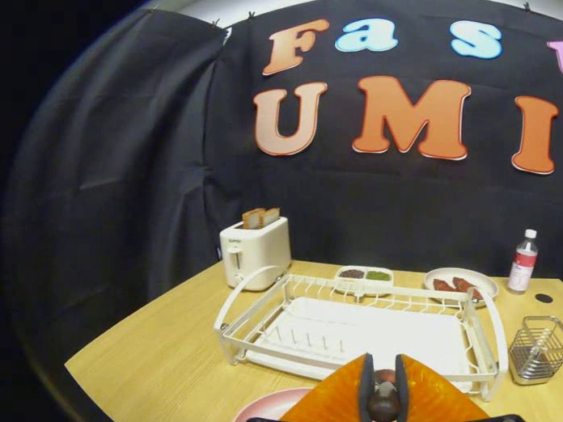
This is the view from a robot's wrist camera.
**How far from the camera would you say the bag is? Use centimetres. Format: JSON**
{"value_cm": null}

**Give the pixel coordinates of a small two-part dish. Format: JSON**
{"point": [365, 276]}

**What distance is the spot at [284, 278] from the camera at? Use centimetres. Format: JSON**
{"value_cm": 50}

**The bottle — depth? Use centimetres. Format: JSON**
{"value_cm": 42}

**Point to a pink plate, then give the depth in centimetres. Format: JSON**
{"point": [264, 414], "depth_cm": 22}

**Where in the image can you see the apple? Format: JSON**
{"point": null}

